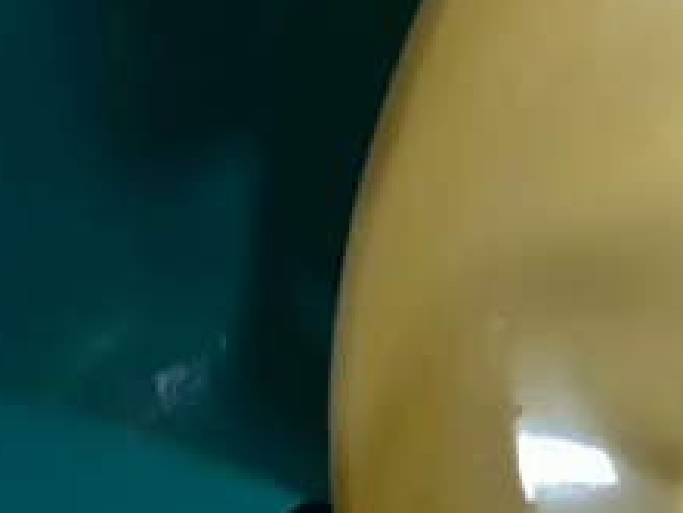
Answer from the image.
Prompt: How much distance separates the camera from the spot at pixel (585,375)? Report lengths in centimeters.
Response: ~9.7 cm

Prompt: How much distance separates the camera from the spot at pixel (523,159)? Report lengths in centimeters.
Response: ~8.9 cm

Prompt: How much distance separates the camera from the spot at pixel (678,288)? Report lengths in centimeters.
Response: ~9.4 cm

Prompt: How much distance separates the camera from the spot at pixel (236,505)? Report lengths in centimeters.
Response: ~10.9 cm

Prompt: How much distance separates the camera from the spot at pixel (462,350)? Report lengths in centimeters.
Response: ~9.5 cm

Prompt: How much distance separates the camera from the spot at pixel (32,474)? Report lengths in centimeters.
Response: ~10.8 cm

